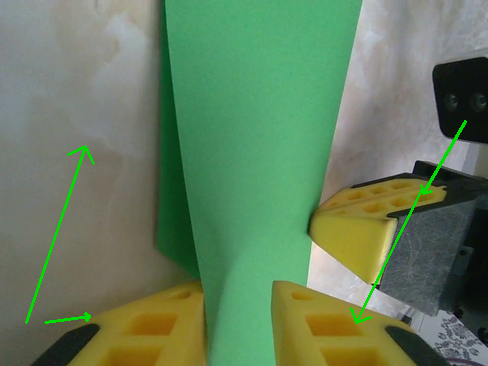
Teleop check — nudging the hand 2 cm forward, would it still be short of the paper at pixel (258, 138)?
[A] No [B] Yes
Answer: B
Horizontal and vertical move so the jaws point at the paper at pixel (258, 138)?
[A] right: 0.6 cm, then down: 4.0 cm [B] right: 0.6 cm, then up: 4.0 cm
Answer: B
